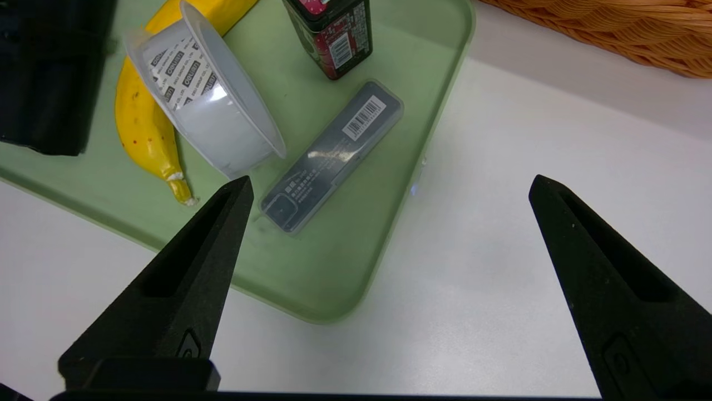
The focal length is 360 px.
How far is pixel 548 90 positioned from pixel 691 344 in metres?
0.25

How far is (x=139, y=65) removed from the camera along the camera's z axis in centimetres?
18.0

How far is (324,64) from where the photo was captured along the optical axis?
0.25m

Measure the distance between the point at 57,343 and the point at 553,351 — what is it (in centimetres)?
36.8

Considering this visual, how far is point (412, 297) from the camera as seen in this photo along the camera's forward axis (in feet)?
0.85

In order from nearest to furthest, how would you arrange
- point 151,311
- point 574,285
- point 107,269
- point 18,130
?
point 151,311 < point 574,285 < point 18,130 < point 107,269

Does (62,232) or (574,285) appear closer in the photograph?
(574,285)

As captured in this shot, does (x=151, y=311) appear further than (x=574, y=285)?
No

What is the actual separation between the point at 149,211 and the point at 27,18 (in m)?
0.16

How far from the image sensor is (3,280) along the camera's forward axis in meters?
0.28

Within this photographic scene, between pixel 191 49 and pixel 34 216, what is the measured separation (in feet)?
0.72

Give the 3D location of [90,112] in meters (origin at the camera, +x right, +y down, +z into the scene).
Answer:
(-0.217, -0.073, 0.289)

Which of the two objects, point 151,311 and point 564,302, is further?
point 564,302

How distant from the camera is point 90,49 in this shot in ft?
0.89

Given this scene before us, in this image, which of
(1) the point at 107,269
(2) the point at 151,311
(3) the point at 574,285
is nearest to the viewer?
(2) the point at 151,311

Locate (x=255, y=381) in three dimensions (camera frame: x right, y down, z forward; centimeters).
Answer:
(-7.5, 13.0, 26.1)

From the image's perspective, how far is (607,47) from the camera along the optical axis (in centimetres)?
26.3

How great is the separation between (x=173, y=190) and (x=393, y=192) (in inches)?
6.38

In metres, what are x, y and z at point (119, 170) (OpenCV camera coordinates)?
(-0.190, -0.026, 0.283)

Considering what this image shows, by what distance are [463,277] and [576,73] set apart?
175 millimetres

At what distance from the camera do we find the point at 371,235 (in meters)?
0.26

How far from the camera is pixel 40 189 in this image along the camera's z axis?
28.7 centimetres

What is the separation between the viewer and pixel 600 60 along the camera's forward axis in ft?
0.88
